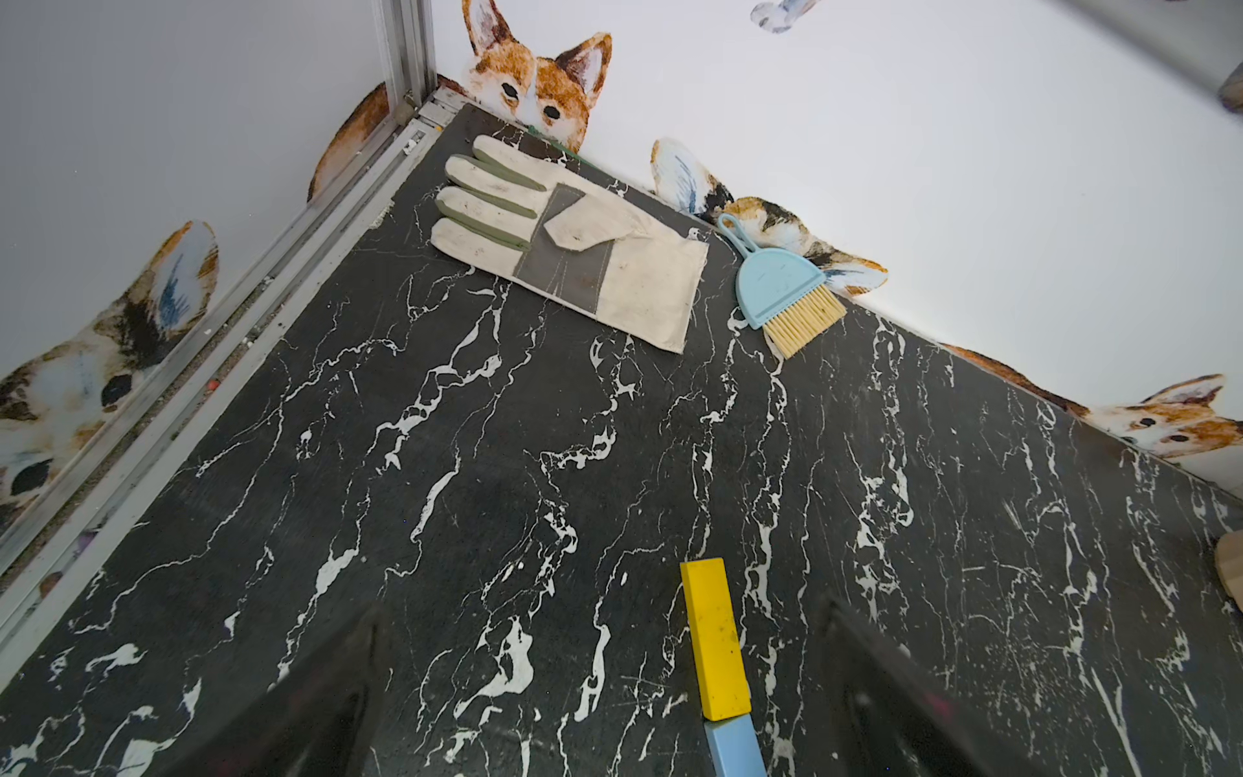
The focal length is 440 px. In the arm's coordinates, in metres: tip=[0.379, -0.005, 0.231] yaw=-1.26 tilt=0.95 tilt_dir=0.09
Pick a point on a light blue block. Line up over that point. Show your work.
Light blue block: pixel (731, 735)
Going straight down, the gripper lands at: (513, 612)
Gap right in the image ≈ 0.141 m
Gap up in the image ≈ -0.066 m
Image right, in the arm's axes = (cos(yaw), sin(yaw)) = (cos(-1.26), sin(-1.26)) = (0.306, -0.952)
Image up, in the arm's axes = (-sin(yaw), cos(yaw)) = (0.952, 0.306)
Move = gap right × image right + gap up × image up = 0.141 × (0.306, -0.952) + (-0.066) × (0.952, 0.306) = (-0.020, -0.154) m
New position = tip + move = (0.379, -0.005) + (-0.020, -0.154) = (0.359, -0.159) m
Distance to move = √((-0.020)² + (-0.154)²) = 0.155 m
Lined up to begin with (within 0.02 m)? 0.155 ≥ 0.02, so no
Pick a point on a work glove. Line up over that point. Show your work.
Work glove: pixel (533, 222)
Going straight down, the gripper lands at: (513, 612)
Gap right in the image ≈ -0.010 m (measured parallel to the ground, though from here the point appears right of the landing spot)
Gap up in the image ≈ 0.302 m
Image right, in the arm's axes = (cos(yaw), sin(yaw)) = (cos(-1.26), sin(-1.26)) = (0.306, -0.952)
Image up, in the arm's axes = (-sin(yaw), cos(yaw)) = (0.952, 0.306)
Move = gap right × image right + gap up × image up = -0.010 × (0.306, -0.952) + 0.302 × (0.952, 0.306) = (0.284, 0.102) m
New position = tip + move = (0.379, -0.005) + (0.284, 0.102) = (0.663, 0.097) m
Distance to move = √(0.284² + 0.102²) = 0.302 m
Lined up to begin with (within 0.02 m)? 0.302 ≥ 0.02, so no
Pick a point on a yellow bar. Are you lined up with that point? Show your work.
Yellow bar: pixel (709, 610)
Going straight down, the gripper lands at: (513, 612)
Gap right in the image ≈ 0.133 m
Gap up in the image ≈ 0.000 m
Image right, in the arm's axes = (cos(yaw), sin(yaw)) = (cos(-1.26), sin(-1.26)) = (0.306, -0.952)
Image up, in the arm's axes = (-sin(yaw), cos(yaw)) = (0.952, 0.306)
Move = gap right × image right + gap up × image up = 0.133 × (0.306, -0.952) + 0.000 × (0.952, 0.306) = (0.041, -0.127) m
New position = tip + move = (0.379, -0.005) + (0.041, -0.127) = (0.420, -0.132) m
Distance to move = √(0.041² + (-0.127)²) = 0.133 m
Lined up (within 0.02 m)? 0.133 ≥ 0.02, so no
